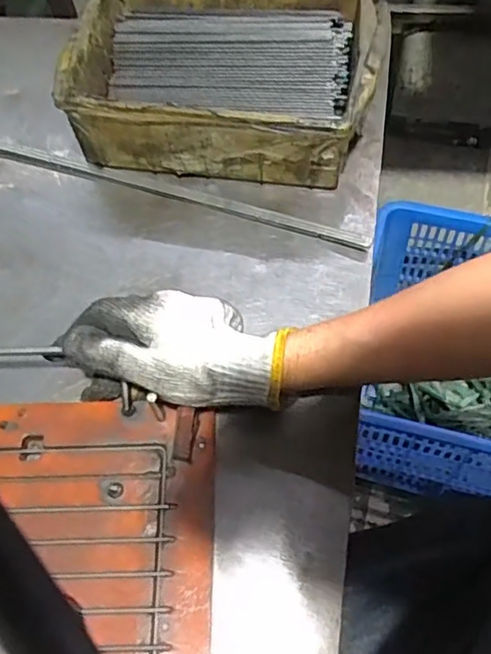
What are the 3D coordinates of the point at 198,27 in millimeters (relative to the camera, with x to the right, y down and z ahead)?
(-41, -265, 538)

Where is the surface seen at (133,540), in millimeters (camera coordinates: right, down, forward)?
(-69, 132, 368)

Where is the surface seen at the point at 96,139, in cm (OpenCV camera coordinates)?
(-12.4, -15.6, 50.6)

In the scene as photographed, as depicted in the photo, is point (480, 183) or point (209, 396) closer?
point (209, 396)

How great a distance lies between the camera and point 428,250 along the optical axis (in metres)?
1.074

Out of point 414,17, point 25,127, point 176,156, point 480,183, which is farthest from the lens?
point 414,17

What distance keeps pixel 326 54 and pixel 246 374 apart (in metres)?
0.310

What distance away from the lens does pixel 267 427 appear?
41.8cm

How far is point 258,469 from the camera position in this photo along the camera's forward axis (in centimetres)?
40.1

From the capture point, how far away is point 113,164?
1.744 feet

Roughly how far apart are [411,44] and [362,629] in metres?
1.480

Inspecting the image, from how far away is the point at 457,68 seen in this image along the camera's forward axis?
150.6 centimetres

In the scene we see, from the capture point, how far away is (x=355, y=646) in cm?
48.2

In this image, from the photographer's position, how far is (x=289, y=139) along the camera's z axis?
0.457 metres

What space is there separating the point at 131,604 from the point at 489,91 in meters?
1.502

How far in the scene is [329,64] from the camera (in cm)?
52.1

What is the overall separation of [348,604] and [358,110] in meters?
0.399

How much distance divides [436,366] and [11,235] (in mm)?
359

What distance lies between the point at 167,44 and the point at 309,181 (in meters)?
0.178

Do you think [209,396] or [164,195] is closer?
[209,396]

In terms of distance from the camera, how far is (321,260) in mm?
475

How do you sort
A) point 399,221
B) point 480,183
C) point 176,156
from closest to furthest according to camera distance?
1. point 176,156
2. point 399,221
3. point 480,183

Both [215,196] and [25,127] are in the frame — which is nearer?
[215,196]
